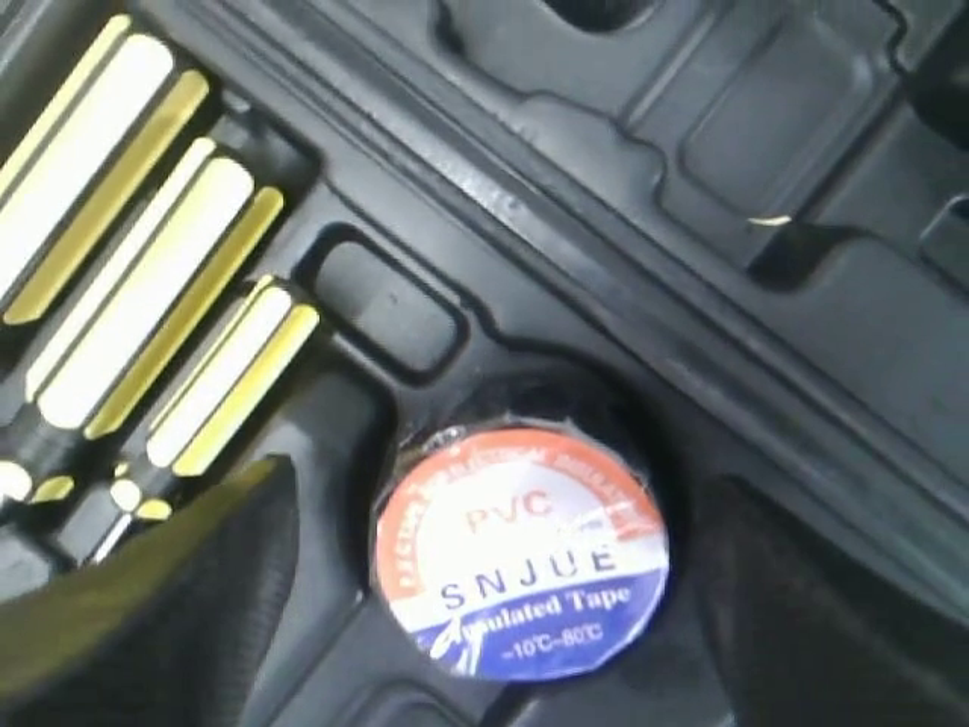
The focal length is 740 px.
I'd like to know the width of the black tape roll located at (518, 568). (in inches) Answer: 2.0 inches
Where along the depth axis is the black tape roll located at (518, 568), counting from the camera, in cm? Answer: It's roughly 12.8 centimetres from the lens.
